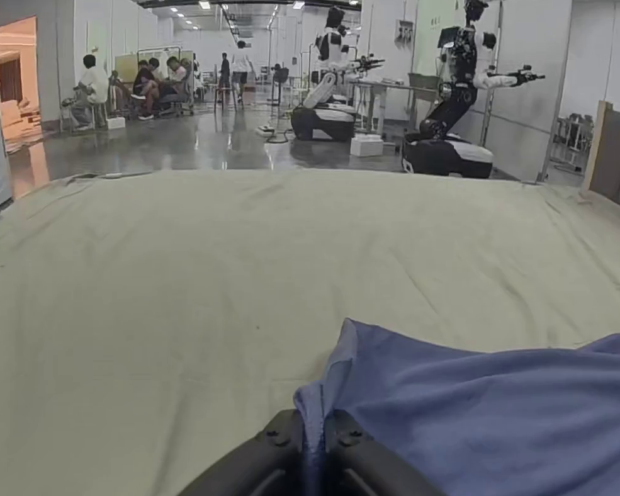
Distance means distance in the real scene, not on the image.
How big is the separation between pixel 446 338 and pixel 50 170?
12.497 feet

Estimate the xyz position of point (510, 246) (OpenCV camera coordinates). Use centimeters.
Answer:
(37.6, -0.5, 60.3)

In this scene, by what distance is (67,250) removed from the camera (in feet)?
1.670

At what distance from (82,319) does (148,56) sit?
7501 mm

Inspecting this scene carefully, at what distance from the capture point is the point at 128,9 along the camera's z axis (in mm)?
5950

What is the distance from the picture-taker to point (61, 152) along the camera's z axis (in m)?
3.712

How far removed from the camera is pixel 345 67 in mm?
3629

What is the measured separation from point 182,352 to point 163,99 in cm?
676.5

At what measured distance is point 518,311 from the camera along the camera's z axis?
1.355 ft

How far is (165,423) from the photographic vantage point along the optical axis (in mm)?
251

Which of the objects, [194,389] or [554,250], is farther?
[554,250]

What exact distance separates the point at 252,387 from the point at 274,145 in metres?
3.720

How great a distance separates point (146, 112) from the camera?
5.816m

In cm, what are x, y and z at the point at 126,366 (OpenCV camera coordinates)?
(-17.7, 11.2, 30.2)

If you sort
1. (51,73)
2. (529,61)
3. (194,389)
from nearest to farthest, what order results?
(194,389) → (529,61) → (51,73)

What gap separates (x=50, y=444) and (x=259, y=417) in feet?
0.593

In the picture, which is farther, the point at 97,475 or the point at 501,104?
the point at 501,104

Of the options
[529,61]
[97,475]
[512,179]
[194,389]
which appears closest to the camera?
[97,475]

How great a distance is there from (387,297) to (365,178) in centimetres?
59.0

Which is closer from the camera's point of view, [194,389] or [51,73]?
[194,389]

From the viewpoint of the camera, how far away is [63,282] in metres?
0.423

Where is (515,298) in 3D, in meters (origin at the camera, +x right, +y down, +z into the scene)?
(0.286, 0.068, 0.442)

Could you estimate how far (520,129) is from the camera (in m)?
2.806
